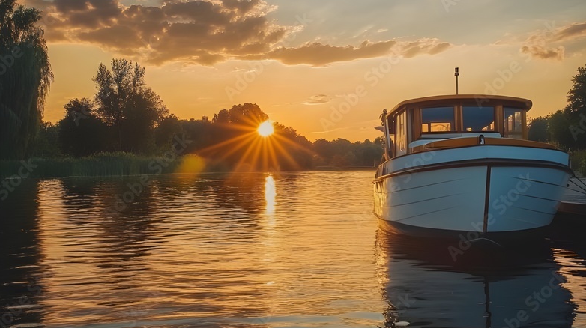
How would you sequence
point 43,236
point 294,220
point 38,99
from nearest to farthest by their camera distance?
1. point 43,236
2. point 294,220
3. point 38,99

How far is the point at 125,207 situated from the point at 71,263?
43.6 ft

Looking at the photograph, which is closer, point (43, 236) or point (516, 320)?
point (516, 320)

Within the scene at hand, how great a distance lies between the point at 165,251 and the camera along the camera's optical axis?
484 inches

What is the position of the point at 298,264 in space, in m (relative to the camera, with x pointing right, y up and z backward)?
(0.10, -1.77, -10.63)

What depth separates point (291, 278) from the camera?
9.33 metres

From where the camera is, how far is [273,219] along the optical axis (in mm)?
19080

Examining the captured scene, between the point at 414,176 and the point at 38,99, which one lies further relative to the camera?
the point at 38,99

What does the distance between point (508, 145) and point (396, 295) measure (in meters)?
4.40

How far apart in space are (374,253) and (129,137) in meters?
68.5

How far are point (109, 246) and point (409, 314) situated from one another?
8.25 metres

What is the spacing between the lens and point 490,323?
20.8 feet

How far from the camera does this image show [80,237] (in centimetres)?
1480

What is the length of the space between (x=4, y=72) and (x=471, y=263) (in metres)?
43.0

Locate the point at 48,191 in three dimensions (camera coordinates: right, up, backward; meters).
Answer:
(-13.75, -1.54, -34.44)

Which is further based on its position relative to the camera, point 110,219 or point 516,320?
point 110,219

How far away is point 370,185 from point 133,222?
1069 inches

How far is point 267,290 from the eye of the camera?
836cm

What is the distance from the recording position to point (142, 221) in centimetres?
1880

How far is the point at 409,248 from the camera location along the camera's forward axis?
12808 millimetres

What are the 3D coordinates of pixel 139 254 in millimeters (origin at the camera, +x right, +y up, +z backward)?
(-2993, -1773, -11854)

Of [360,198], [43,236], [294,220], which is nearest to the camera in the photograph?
[43,236]

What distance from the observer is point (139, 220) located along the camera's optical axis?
19.0m
